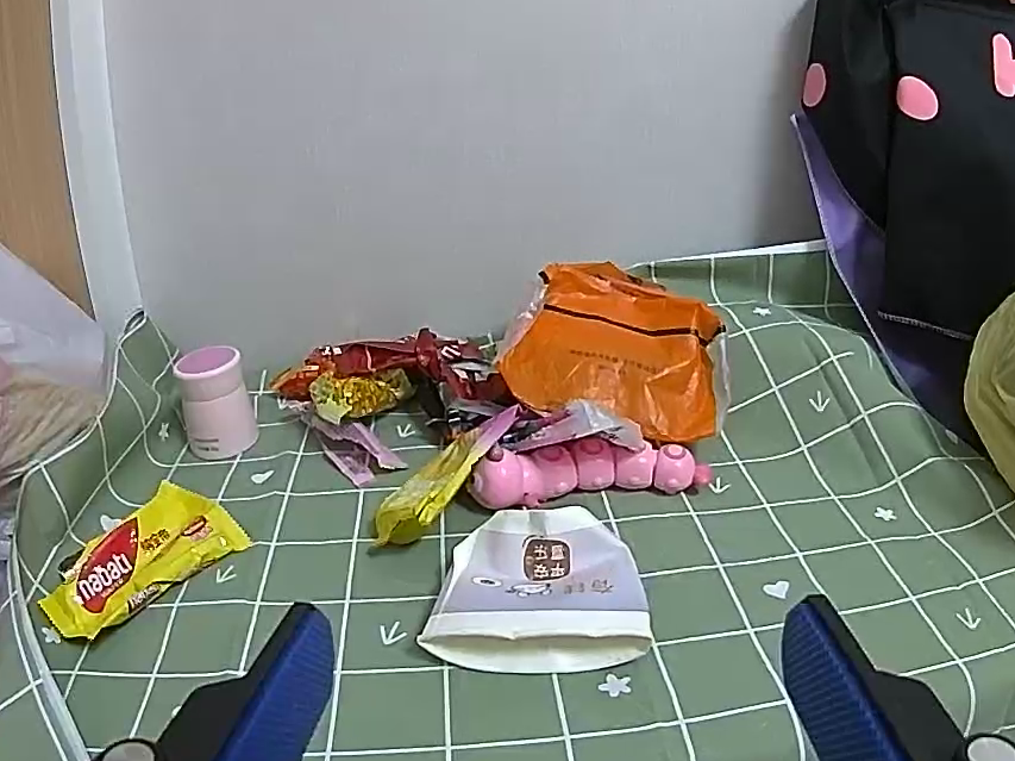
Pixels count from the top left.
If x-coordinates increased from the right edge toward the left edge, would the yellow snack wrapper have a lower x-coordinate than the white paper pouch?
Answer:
No
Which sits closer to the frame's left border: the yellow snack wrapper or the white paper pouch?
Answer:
The yellow snack wrapper
